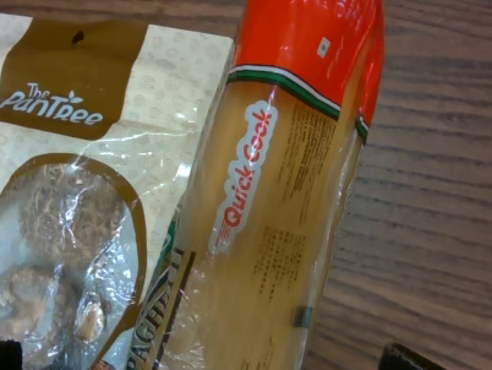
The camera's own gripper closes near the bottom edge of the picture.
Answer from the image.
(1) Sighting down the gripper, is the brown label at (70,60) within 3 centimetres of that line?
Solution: nope
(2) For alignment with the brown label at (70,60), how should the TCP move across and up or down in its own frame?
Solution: 6.1 centimetres to the left, then 6.1 centimetres up
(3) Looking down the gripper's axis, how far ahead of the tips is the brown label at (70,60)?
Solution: 13.1 centimetres
